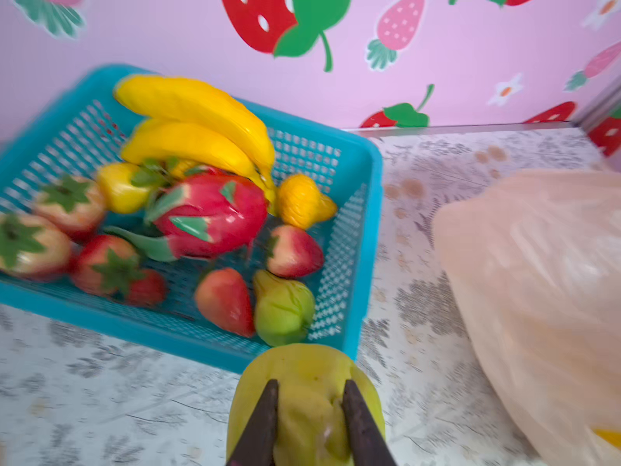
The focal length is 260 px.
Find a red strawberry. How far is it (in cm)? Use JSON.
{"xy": [221, 295], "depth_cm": 25.3}
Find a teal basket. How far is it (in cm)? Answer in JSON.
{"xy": [73, 139], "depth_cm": 28.5}
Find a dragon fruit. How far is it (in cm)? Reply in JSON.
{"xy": [208, 216], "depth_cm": 25.5}
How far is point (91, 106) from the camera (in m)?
0.296
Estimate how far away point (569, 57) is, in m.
0.470
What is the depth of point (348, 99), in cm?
44.5
